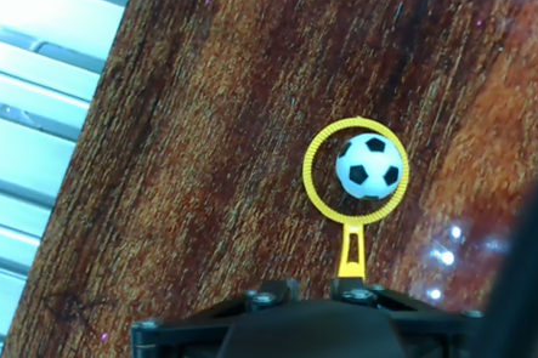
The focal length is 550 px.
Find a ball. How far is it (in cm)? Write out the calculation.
Location: (368, 164)
Endpoints: (369, 134), (369, 199)
Size in pixels = 199 - 134 = 65 px
True size: about 3.4 cm
Distance from the camera = focal length * true size / size in pixels = 550 * 3.4 / 65 = 28.8 cm
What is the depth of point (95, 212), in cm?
30.4
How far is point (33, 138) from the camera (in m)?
0.304
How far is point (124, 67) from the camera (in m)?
0.306
